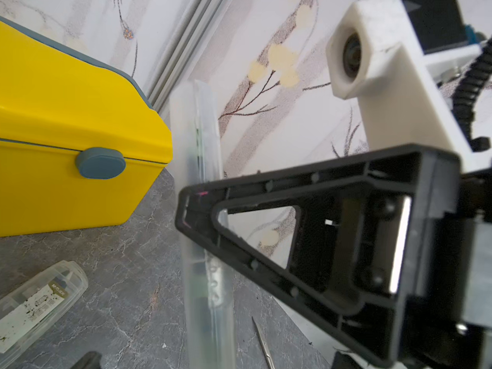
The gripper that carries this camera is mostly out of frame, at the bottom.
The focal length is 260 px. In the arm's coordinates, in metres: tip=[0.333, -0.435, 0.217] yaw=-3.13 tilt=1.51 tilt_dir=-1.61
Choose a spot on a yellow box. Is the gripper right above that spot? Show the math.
Yellow box: at (45, 146)
Going straight down, the gripper lands at: (218, 363)
Error right in the picture ≈ -0.130 m
Error up in the picture ≈ 0.157 m
Picture right, in the arm's axes = (cos(yaw), sin(yaw)) = (cos(-3.13), sin(-3.13)) = (-1.000, -0.012)
Picture up, in the arm's axes = (-sin(yaw), cos(yaw)) = (0.012, -1.000)
Move = error right · picture right + error up · picture up = -0.130 · (-1.000, -0.012) + 0.157 · (0.012, -1.000) = (0.132, -0.155) m
Goal = tip + move = (0.333, -0.435) + (0.132, -0.155) = (0.465, -0.590) m
Distance to move = √(0.132² + (-0.155)²) = 0.204 m
Lined up (within 0.02 m)? 0.204 ≥ 0.02, so no
